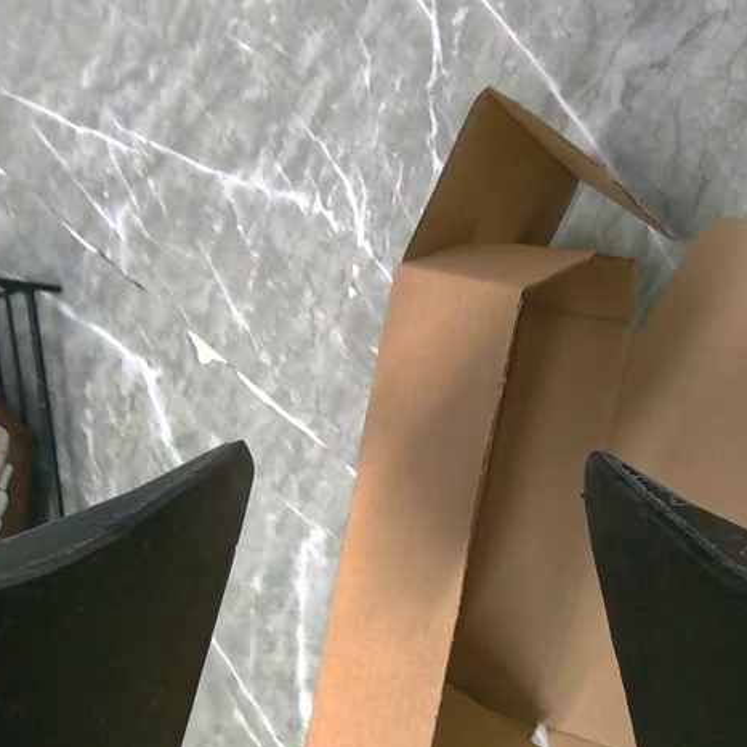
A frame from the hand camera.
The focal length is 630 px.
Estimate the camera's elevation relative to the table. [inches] 10.5
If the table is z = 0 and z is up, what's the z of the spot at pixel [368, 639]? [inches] 3.9
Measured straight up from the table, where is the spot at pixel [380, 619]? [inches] 3.9
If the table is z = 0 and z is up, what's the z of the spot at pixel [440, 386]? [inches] 4.0
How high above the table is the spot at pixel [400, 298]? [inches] 3.9
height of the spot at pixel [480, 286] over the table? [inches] 4.1
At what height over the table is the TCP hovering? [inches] 5.0
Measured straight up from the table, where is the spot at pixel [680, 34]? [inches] 0.0
